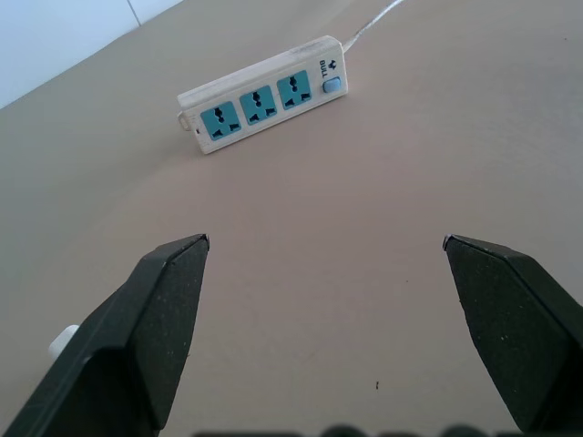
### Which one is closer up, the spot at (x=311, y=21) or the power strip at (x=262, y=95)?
power strip at (x=262, y=95)

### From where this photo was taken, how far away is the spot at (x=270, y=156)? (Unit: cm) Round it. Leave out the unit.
35

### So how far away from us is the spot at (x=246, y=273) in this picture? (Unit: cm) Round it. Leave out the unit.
27

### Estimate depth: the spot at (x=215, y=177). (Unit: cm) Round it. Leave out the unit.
35

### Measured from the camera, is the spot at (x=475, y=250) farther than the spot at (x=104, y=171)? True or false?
False

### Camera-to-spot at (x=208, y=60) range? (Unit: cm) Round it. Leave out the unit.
52

